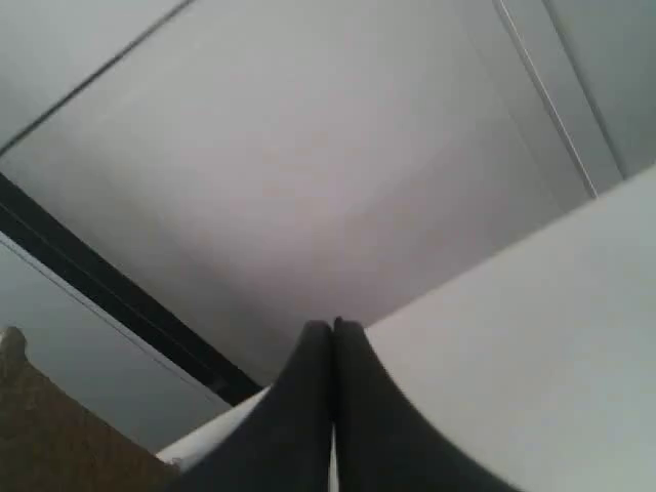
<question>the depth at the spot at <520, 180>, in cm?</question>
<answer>Maybe 87.2 centimeters.</answer>
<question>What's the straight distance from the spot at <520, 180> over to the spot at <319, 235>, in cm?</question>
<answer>Close to 36.1 centimeters.</answer>
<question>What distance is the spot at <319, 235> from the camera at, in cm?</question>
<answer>Looks like 91.4 centimeters.</answer>
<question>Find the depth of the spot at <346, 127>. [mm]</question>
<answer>815 millimeters or so.</answer>
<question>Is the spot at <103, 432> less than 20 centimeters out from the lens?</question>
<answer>No.</answer>
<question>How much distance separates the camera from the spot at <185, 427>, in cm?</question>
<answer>About 98.1 centimeters from the camera.</answer>
